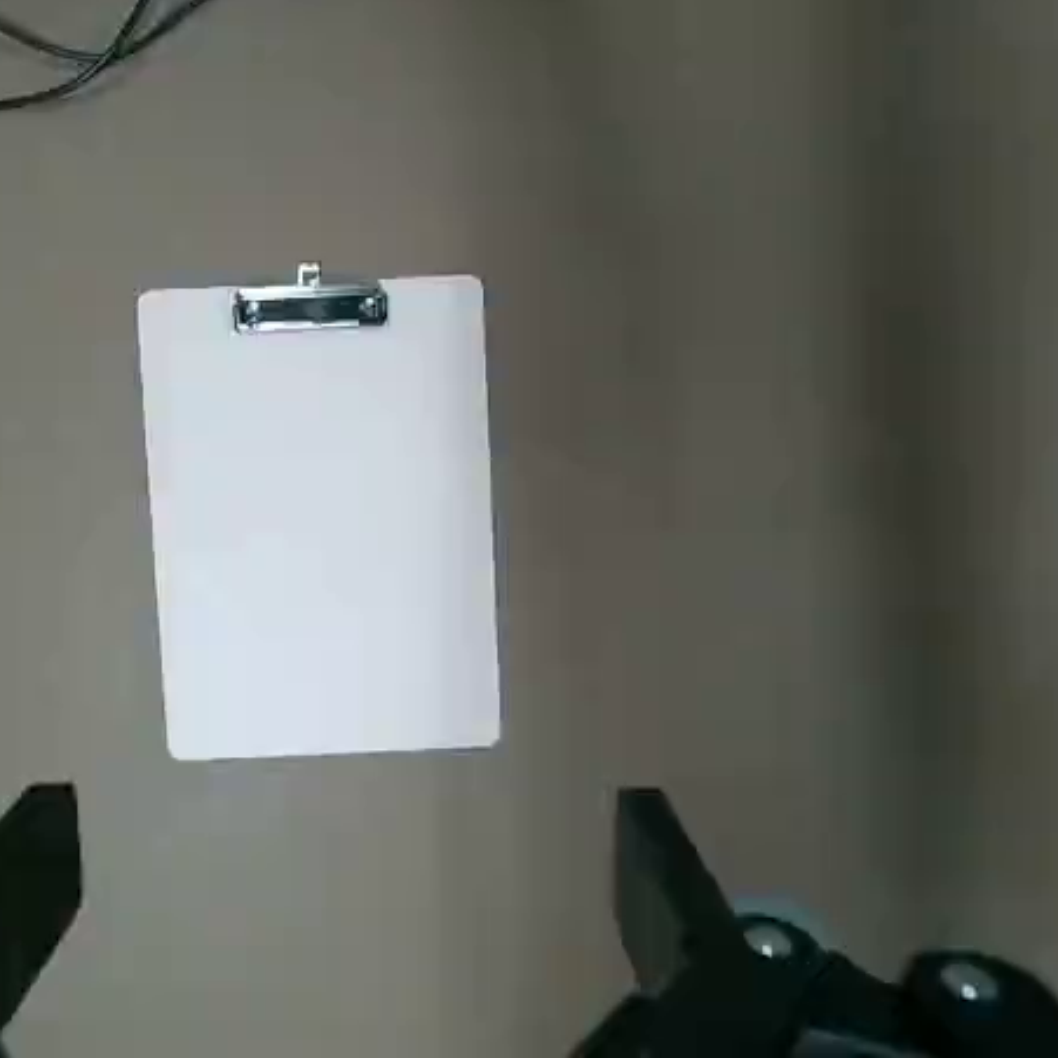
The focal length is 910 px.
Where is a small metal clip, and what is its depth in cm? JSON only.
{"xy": [310, 306], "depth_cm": 58.5}
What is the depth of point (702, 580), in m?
0.599
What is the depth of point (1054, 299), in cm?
58.9
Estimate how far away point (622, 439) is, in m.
0.593
